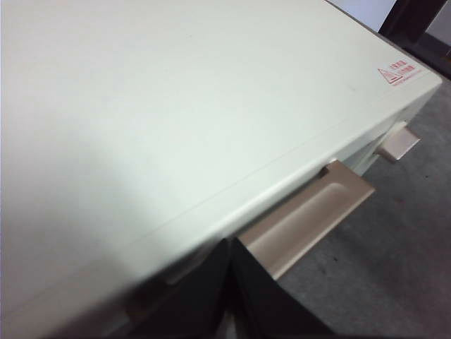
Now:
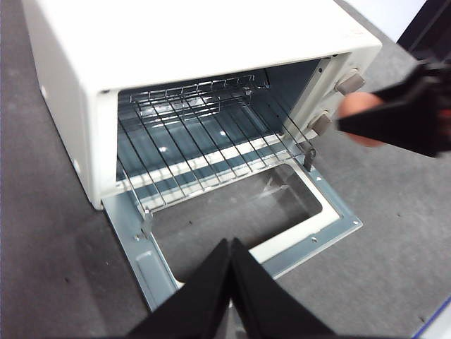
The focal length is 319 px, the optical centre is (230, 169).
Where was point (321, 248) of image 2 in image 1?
out of view
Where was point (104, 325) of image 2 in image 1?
out of view
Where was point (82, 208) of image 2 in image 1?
out of view
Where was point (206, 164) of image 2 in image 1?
hidden
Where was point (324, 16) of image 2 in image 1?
[351, 51]
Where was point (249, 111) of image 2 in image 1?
hidden
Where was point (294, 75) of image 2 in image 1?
hidden
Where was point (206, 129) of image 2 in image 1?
hidden
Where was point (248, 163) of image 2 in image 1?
hidden
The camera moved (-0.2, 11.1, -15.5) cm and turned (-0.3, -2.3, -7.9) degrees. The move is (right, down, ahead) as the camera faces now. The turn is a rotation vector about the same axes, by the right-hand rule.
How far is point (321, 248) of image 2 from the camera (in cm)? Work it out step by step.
Match in image 1: out of view, so can't triangulate
Depth by eye ≈ 40.1 cm
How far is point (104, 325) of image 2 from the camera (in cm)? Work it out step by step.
Match in image 1: out of view, so can't triangulate
Depth by eye ≈ 31.5 cm
